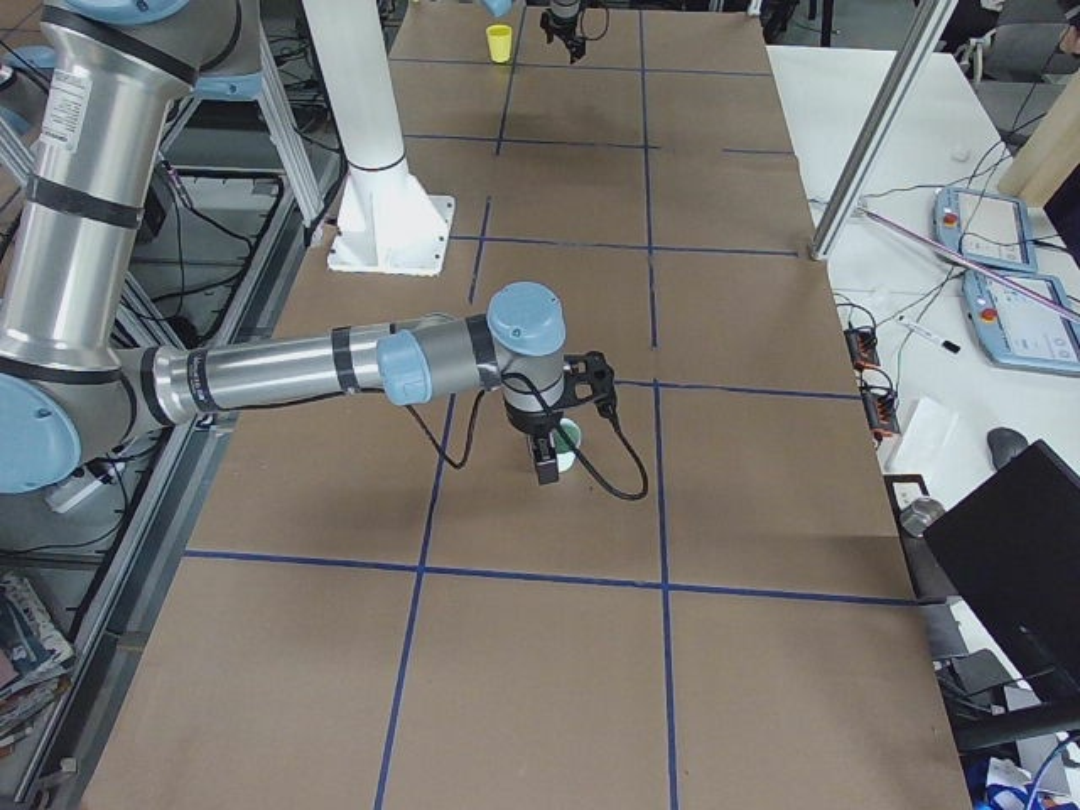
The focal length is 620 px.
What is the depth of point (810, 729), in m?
0.889
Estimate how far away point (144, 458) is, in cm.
195.8
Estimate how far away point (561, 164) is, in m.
1.650
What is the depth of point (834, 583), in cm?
100.8
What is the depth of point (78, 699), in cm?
164.5
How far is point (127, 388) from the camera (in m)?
0.672
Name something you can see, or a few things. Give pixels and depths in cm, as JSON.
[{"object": "yellow plastic cup", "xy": [498, 34], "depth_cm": 190.0}, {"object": "steel tumbler cup", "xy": [918, 515], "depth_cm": 108.4}, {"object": "cardboard post", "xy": [1048, 154], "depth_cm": 160.1}, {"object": "black laptop", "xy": [1013, 545], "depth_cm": 82.6}, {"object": "stack of books", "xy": [36, 658], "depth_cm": 151.1}, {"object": "white mounting column", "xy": [383, 220], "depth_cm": 135.9}]
